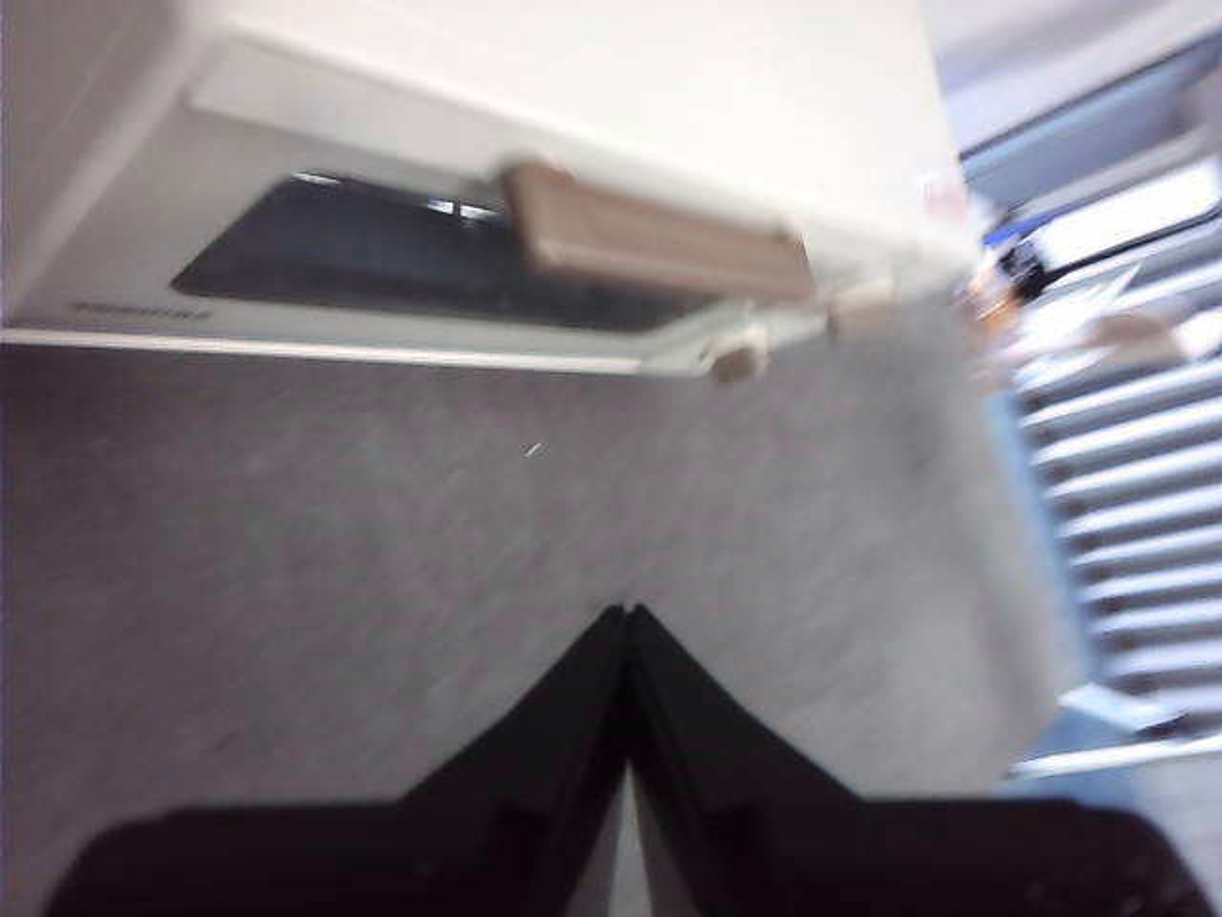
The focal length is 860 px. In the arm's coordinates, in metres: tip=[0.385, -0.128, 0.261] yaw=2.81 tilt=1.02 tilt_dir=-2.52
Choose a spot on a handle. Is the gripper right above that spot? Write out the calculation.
Handle: pixel (653, 237)
Spot straight below the gripper: (122, 768)
Offset right in the picture ≈ 0.058 m
Offset up in the picture ≈ 0.135 m
Picture right, in the arm's axes = (cos(yaw), sin(yaw)) = (cos(2.81), sin(2.81)) = (-0.946, 0.326)
Picture up, in the arm's axes = (-sin(yaw), cos(yaw)) = (-0.326, -0.946)
Move = offset right * picture right + offset up * picture up = 0.058 * (-0.946, 0.326) + 0.135 * (-0.326, -0.946) = (-0.099, -0.109) m
Goal = tip + move = (0.385, -0.128) + (-0.099, -0.109) = (0.286, -0.237) m
Distance to move = sqrt((-0.099)^2 + (-0.109)^2) = 0.147 m
Lined up (within 0.02 m)? 0.147 >= 0.02, so no
